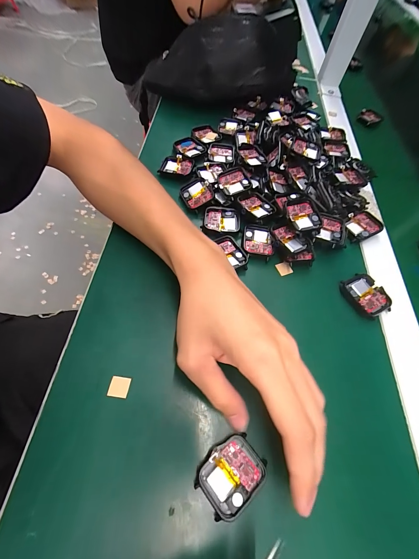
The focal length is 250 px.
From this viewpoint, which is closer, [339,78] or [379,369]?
[379,369]

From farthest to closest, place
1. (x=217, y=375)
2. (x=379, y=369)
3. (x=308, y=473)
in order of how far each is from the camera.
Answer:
1. (x=379, y=369)
2. (x=217, y=375)
3. (x=308, y=473)

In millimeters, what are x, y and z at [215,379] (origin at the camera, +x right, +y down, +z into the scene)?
(4, 72, 182)

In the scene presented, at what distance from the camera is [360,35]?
1.430 ft

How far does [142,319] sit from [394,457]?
24.8cm

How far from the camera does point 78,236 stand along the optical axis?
3.868ft

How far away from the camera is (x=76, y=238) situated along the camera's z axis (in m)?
1.173

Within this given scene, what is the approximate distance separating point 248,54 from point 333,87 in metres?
0.210

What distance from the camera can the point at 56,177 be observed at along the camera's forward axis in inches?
54.27

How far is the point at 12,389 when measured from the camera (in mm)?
321

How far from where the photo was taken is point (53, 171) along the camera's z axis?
136.8 cm

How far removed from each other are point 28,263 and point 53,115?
3.352ft

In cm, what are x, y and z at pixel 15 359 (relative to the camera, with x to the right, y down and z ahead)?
(-25.0, 10.3, 32.5)

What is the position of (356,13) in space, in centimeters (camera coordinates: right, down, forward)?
(24.0, -43.4, 41.3)

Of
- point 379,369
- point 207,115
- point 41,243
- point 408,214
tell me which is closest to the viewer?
point 379,369

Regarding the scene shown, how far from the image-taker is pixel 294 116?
414mm

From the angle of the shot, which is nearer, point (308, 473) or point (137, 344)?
point (308, 473)

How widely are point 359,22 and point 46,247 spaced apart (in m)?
1.251

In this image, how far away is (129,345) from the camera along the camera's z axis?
9.65 inches

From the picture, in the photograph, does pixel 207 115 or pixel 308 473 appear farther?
pixel 207 115

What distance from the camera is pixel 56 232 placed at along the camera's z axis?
46.83 inches

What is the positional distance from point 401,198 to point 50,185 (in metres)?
1.570

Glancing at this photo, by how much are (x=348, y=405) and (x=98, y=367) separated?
242mm
